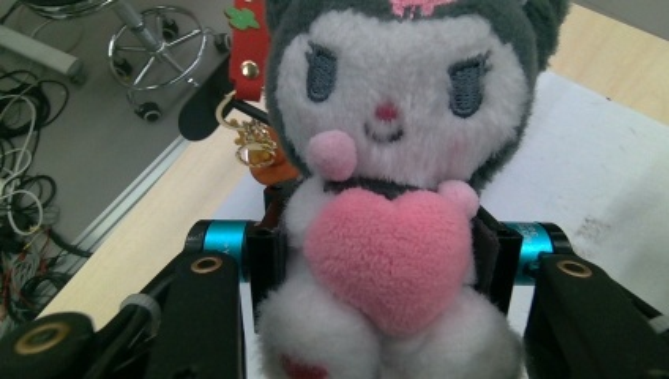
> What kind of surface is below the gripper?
It is a light wood-coloured tabletop with white paper on it.
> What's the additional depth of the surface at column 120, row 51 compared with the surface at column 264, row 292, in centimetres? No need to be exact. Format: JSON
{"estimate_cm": 105}
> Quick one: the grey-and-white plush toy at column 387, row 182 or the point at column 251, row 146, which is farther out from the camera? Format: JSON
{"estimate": "point at column 251, row 146"}
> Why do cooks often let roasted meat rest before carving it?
Resting helps the meat keep more of its juices when it is cut.
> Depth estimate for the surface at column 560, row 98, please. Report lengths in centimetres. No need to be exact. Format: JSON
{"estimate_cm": 34}
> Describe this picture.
A black gripper with blue parts holds a dark grey and white plush toy with a pink heart over a light wooden table, with cables and a wheeled chair base on the floor behind.
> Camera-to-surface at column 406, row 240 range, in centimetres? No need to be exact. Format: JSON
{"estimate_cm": 6}
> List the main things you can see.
Plush toy, red strap with gold-coloured metal parts, black gripper, white paper, table, cables, wheeled chair base
